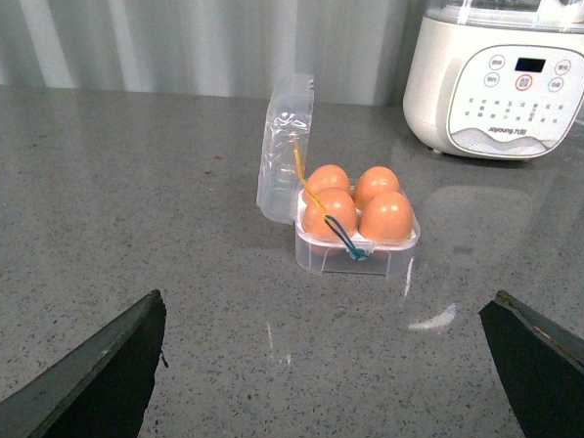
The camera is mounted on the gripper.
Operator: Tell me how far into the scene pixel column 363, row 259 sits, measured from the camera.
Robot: 305 mm
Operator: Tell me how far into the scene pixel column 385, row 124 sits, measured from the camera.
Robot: 664 mm
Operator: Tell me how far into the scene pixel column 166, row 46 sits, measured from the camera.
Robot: 711 mm
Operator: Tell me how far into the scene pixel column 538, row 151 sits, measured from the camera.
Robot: 498 mm
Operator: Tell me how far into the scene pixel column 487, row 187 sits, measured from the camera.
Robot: 475 mm
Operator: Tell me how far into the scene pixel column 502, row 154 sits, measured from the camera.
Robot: 504 mm
